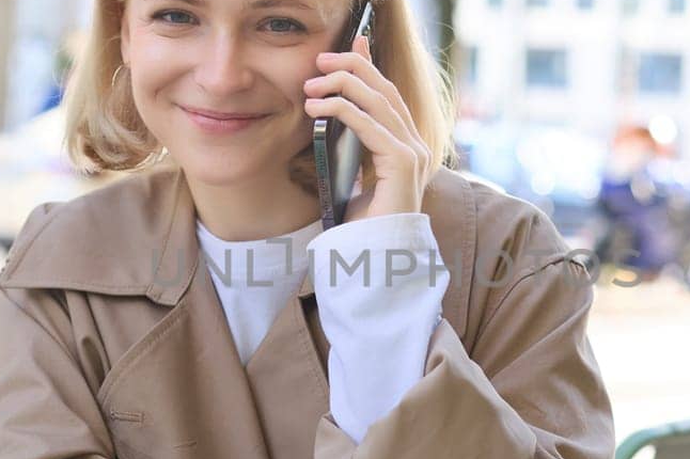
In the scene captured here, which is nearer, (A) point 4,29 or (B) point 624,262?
(B) point 624,262

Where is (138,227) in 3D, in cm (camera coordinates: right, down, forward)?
(-24, 0, 217)

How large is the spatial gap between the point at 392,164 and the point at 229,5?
0.90 ft

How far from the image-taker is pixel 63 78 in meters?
2.86

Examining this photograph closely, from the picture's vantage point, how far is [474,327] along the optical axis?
6.97 ft

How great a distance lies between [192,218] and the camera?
2193 mm

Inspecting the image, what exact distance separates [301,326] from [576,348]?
31cm

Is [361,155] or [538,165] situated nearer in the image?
[361,155]

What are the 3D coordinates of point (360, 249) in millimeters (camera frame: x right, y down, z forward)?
(16, 21, 1943)

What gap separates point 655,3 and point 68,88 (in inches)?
3069

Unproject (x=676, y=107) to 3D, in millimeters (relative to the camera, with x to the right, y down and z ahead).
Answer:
(13955, -5147, 78270)

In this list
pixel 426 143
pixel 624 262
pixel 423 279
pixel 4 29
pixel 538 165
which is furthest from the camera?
pixel 4 29

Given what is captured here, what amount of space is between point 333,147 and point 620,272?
15279 mm

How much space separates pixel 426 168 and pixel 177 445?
41 cm

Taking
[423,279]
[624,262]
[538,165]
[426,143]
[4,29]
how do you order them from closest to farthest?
1. [423,279]
2. [426,143]
3. [624,262]
4. [538,165]
5. [4,29]

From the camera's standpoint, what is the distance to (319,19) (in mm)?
2106

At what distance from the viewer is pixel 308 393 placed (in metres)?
2.07

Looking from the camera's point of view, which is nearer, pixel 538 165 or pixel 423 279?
pixel 423 279

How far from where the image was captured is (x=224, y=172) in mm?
2129

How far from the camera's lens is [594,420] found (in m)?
2.04

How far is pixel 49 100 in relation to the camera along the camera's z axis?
850 inches

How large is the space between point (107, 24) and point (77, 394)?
0.56 metres

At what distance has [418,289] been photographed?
75.6 inches
